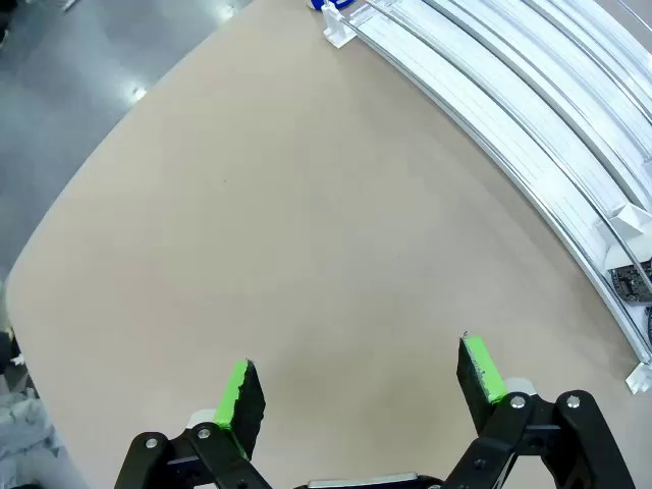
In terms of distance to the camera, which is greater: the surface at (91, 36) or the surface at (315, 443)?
The surface at (91, 36).
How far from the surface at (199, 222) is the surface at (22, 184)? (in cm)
214.2 cm.
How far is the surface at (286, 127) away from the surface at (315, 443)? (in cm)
23.6 cm.
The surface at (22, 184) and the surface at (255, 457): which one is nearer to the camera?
The surface at (255, 457).
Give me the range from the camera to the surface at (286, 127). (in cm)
27.1 cm.
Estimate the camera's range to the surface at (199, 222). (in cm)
27.8 cm.
